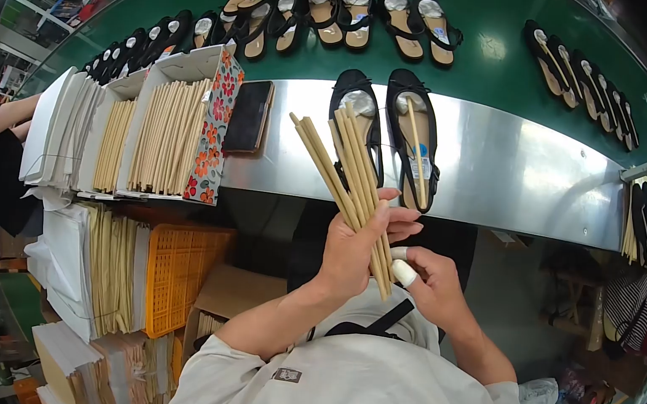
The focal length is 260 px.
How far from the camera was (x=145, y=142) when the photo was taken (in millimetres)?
445

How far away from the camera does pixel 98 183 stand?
490 mm

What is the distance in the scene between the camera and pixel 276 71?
56.5 centimetres

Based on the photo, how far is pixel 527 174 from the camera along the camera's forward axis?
1188 millimetres

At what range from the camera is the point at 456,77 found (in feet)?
1.629

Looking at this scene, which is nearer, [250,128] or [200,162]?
[200,162]

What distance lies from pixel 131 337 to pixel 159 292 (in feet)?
0.744

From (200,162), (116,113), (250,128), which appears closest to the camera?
(200,162)

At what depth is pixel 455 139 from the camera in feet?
4.621

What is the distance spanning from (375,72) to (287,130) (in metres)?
1.078

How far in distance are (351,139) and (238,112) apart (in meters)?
0.305

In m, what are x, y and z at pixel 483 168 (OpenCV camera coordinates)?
(1.008, -0.219, 1.397)

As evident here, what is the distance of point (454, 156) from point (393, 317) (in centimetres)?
125.7

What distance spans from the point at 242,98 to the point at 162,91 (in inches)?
7.41

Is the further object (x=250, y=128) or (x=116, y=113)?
(x=116, y=113)

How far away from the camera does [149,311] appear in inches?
26.15

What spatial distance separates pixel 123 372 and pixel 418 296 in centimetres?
99.9

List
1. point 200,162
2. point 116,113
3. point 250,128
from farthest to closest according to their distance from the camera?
point 116,113, point 250,128, point 200,162

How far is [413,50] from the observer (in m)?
0.476

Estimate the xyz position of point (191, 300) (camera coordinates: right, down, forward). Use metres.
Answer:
(-0.536, 0.401, 0.907)

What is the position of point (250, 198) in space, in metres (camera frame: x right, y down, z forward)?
(-0.355, -0.021, 1.228)

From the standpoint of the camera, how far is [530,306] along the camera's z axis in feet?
3.075

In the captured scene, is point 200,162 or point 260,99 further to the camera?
point 260,99
